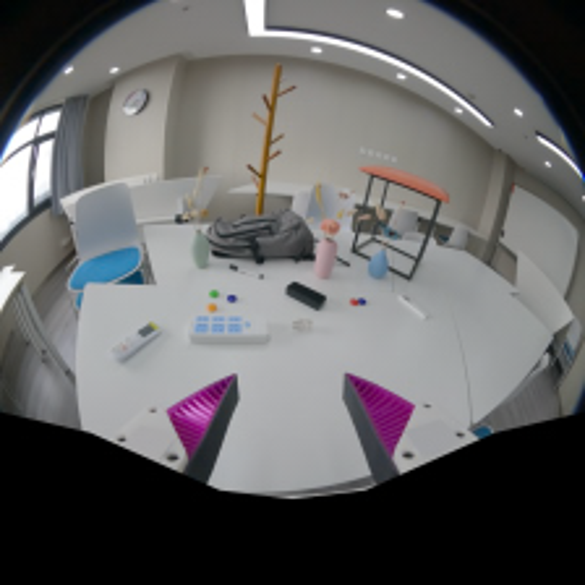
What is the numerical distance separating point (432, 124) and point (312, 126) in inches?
75.49

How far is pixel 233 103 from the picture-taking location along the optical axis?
1981 mm

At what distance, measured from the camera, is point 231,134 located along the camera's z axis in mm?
2244

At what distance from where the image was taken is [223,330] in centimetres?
57.2

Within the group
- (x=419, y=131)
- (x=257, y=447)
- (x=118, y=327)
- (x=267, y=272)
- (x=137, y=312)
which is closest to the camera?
(x=257, y=447)

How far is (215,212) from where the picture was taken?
282.7 cm

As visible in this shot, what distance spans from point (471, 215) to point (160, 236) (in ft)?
15.52

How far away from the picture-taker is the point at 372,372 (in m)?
0.55

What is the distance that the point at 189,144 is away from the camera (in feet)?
7.29

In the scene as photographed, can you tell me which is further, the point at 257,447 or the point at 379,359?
the point at 379,359

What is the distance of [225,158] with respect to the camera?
242.2cm

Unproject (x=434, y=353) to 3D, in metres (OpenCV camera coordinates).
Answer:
(0.467, 0.205, 0.626)

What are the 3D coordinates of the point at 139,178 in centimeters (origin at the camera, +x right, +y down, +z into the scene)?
(-148.9, -109.6, 163.0)

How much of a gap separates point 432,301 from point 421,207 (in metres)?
2.85

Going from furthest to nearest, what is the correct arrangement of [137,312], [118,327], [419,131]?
[419,131], [137,312], [118,327]

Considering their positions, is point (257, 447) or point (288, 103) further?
point (288, 103)

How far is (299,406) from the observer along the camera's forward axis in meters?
0.46

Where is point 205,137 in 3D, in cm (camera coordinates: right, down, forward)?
(-109.7, -193.0, 220.4)

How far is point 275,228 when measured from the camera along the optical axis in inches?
37.61

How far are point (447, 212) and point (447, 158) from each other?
3.283 feet

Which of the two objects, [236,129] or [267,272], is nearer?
[267,272]

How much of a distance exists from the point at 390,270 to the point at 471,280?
29.09 inches

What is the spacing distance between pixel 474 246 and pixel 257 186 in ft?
14.95
